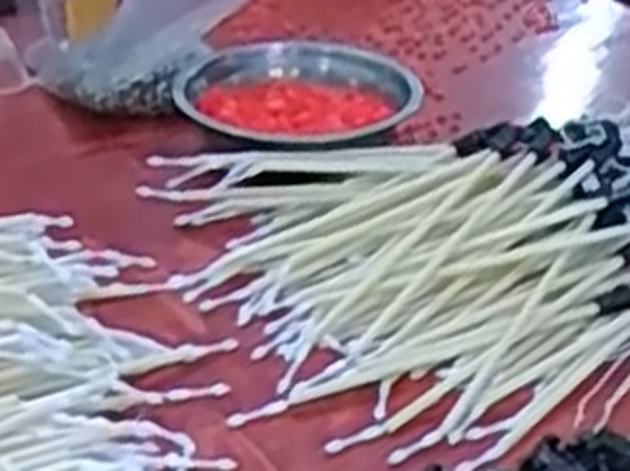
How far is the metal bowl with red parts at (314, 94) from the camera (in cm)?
88.1
